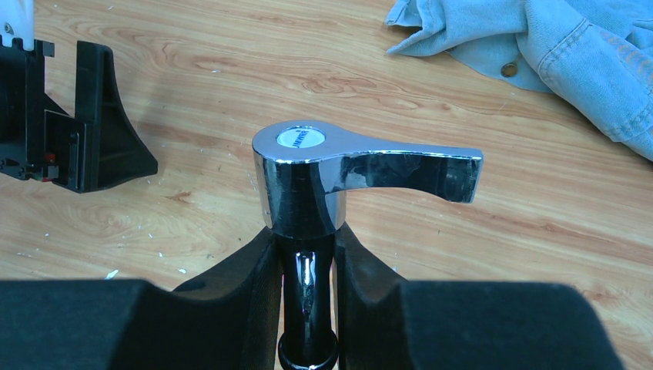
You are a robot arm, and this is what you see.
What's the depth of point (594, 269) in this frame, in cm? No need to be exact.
I'd say 31 centimeters.
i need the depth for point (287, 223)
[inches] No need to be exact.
That's 4 inches.
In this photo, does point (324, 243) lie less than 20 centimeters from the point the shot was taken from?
yes
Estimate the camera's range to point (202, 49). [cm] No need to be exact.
Point (202, 49) sits about 38 centimeters away.
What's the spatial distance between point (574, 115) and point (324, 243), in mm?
It's about 395 millimeters.
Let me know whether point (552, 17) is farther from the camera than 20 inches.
no
